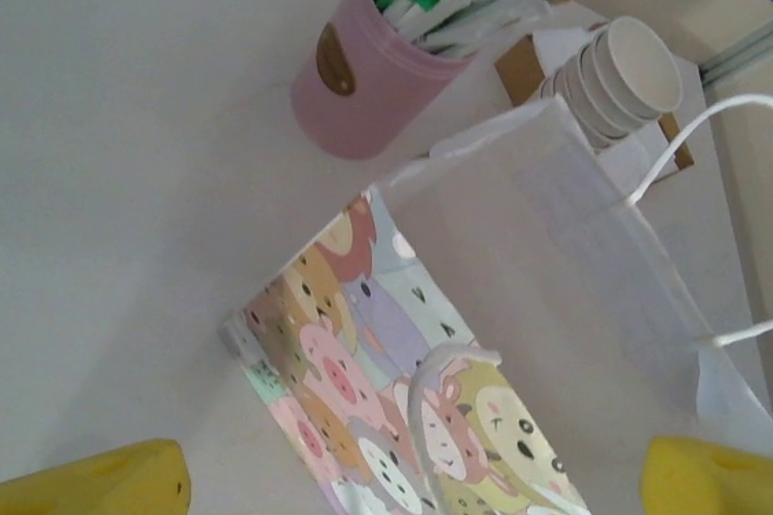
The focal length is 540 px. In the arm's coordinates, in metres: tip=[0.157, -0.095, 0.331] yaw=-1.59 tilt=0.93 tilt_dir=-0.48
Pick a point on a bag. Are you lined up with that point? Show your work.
Bag: at (367, 364)
Where the gripper would land if lowered straight down: (167, 463)
Offset right in the image: about 0.052 m
Offset up in the image: about 0.040 m
Image right, in the arm's axes = (cos(yaw), sin(yaw)) = (cos(-1.59), sin(-1.59)) = (-0.019, -1.000)
Image up, in the arm's axes = (-sin(yaw), cos(yaw)) = (1.000, -0.019)
Move = offset right * image right + offset up * image up = 0.052 * (-0.019, -1.000) + 0.040 * (1.000, -0.019) = (0.039, -0.053) m
Target = tip + move = (0.157, -0.095) + (0.039, -0.053) = (0.196, -0.148) m
Length of the move = sqrt(0.039^2 + (-0.053)^2) = 0.066 m
Lined up (within 0.02 m)? 0.066 >= 0.02, so no
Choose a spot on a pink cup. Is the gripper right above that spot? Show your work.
Pink cup: at (367, 83)
Where the gripper would land if lowered straight down: (167, 463)
Offset right in the image: about 0.091 m
Offset up in the image: about 0.265 m
Image right, in the arm's axes = (cos(yaw), sin(yaw)) = (cos(-1.59), sin(-1.59)) = (-0.019, -1.000)
Image up, in the arm's axes = (-sin(yaw), cos(yaw)) = (1.000, -0.019)
Move = offset right * image right + offset up * image up = 0.091 * (-0.019, -1.000) + 0.265 * (1.000, -0.019) = (0.263, -0.096) m
Target = tip + move = (0.157, -0.095) + (0.263, -0.096) = (0.420, -0.191) m
Length of the move = sqrt(0.263^2 + (-0.096)^2) = 0.280 m
Lined up (within 0.02 m)? 0.280 >= 0.02, so no
